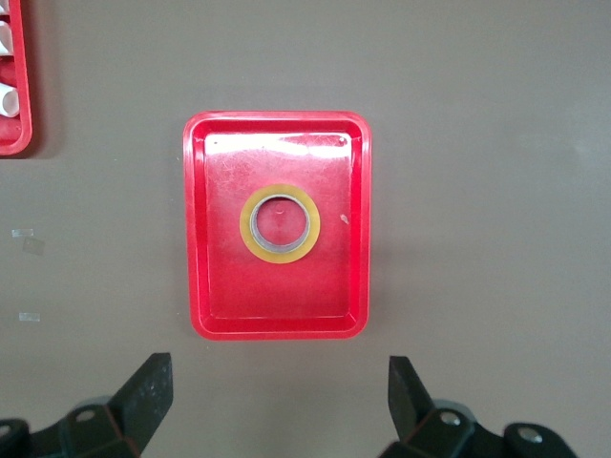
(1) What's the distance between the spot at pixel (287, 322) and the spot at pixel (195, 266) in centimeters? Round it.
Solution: around 16 cm
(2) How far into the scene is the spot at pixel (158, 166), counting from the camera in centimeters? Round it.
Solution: around 54 cm
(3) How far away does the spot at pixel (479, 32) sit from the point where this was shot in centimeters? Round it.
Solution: around 53 cm
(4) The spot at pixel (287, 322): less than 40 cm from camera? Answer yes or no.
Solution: no
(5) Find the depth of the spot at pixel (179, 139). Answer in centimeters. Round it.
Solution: around 54 cm
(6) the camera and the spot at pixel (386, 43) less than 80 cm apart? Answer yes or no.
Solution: yes
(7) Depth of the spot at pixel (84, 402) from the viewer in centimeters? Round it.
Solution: around 59 cm
